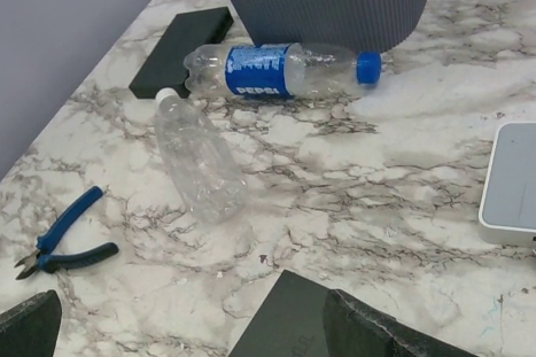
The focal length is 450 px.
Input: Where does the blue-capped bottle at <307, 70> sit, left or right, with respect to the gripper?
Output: right
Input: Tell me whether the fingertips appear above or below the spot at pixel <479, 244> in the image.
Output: below
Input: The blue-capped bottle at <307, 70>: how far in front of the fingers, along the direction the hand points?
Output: approx. 14.6 in
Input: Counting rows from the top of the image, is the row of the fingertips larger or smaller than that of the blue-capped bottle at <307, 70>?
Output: larger
